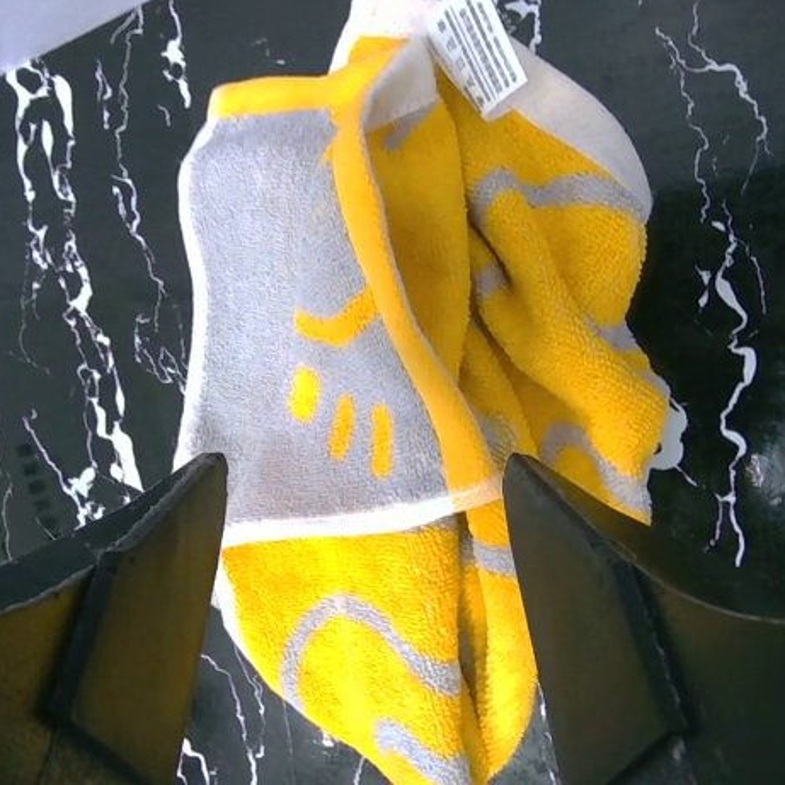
Moving straight along its axis, the tool tip reaches the level of the towel at column 416, row 266 after 2.1 inches.
Straight-line range from the fingertips to the white label tag at column 469, row 40: 4.3 inches.
The side of the gripper that the towel at column 416, row 266 is on is the right.
